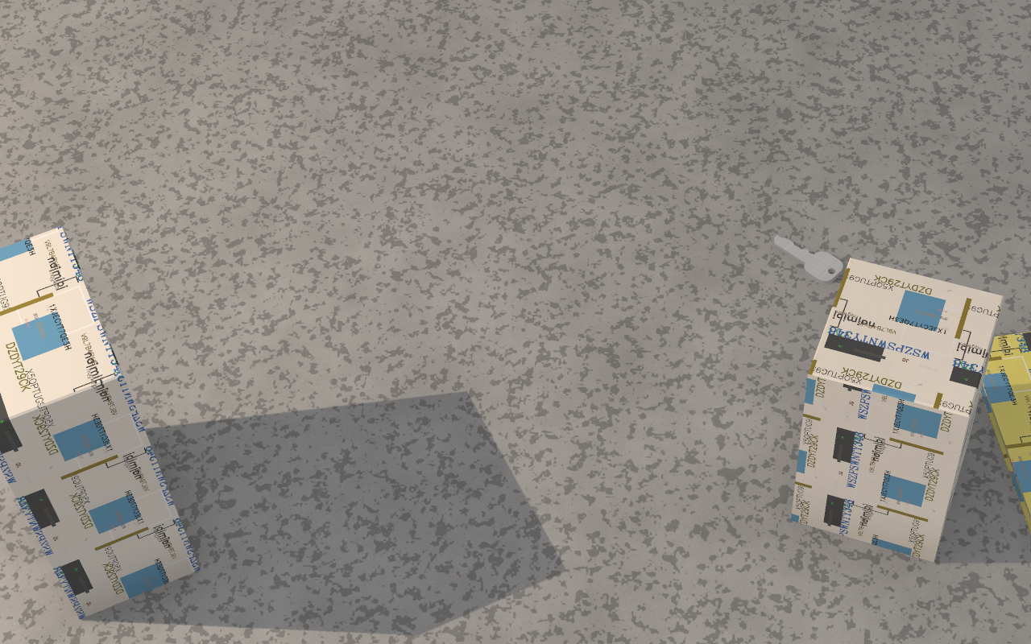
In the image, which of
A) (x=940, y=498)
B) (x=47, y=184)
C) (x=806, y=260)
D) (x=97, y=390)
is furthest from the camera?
(x=47, y=184)

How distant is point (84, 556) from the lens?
82.0cm

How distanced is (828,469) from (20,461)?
366 millimetres

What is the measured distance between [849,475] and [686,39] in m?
0.368

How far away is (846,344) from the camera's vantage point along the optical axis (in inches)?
30.63

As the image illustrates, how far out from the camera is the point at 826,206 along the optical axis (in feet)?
3.257

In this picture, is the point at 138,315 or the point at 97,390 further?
the point at 138,315

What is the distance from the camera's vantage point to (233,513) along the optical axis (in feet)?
2.915

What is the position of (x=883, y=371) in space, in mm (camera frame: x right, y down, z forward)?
(161, 22, 767)

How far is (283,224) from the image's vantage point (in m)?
1.010

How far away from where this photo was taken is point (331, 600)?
0.854m

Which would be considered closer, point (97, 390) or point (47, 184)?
point (97, 390)

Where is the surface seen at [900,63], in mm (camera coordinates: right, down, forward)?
(233, -156, 1060)

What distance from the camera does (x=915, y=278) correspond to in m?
0.799

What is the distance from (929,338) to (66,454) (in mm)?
383

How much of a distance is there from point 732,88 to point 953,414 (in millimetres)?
358

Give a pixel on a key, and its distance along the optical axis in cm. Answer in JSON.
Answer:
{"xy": [812, 262], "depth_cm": 96.4}

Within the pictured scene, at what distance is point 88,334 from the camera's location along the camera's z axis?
756 millimetres
